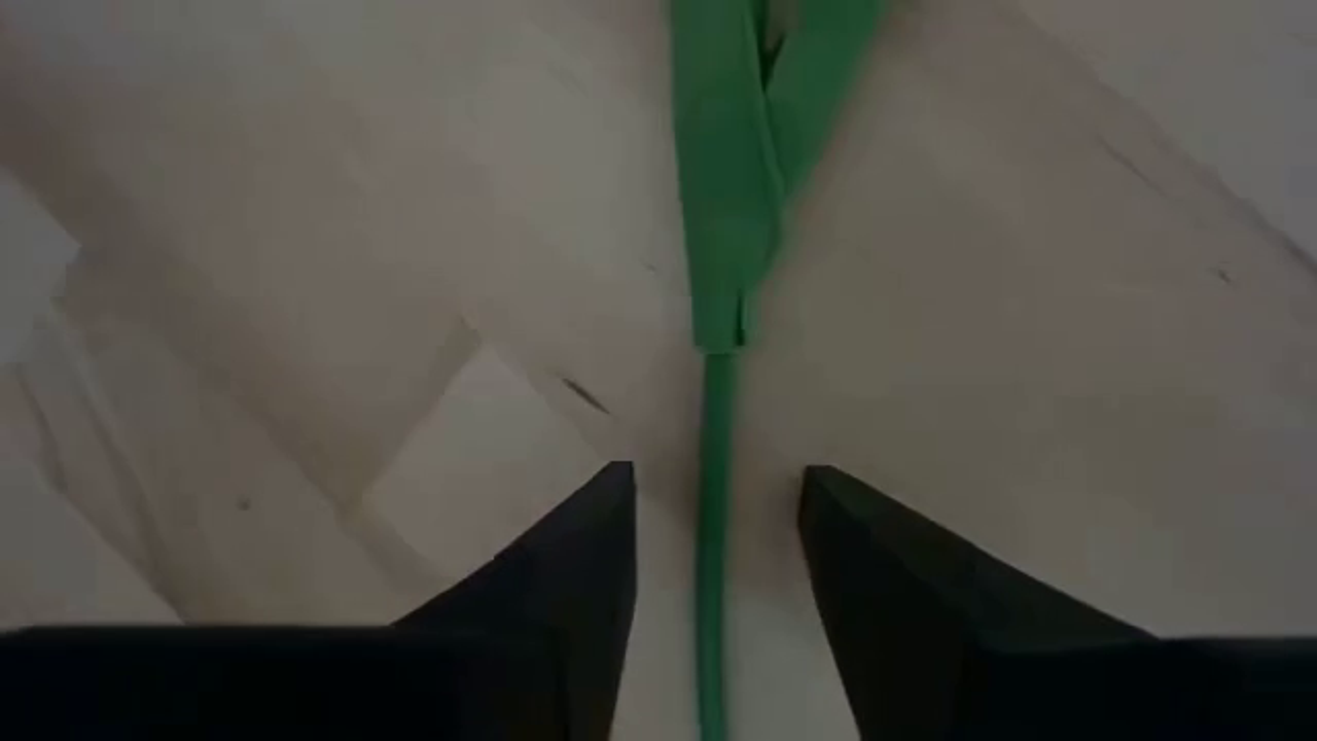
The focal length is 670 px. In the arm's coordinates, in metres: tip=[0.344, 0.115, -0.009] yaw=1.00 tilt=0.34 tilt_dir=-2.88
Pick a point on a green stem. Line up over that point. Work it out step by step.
Green stem: pixel (721, 363)
Going straight down, the gripper lands at: (728, 486)
Offset right in the image ≈ -0.001 m
Offset up in the image ≈ 0.021 m
Image right, in the arm's axes = (cos(yaw), sin(yaw)) = (cos(1.00), sin(1.00)) = (0.540, 0.841)
Image up, in the arm's axes = (-sin(yaw), cos(yaw)) = (-0.841, 0.540)
Move = offset right · image right + offset up · image up = -0.001 · (0.540, 0.841) + 0.021 · (-0.841, 0.540) = (-0.018, 0.010) m
New position = tip + move = (0.344, 0.115) + (-0.018, 0.010) = (0.326, 0.125) m
Distance to move = √((-0.018)² + 0.010²) = 0.021 m
Lined up to begin with (within 0.02 m)? 0.021 ≥ 0.02, so no
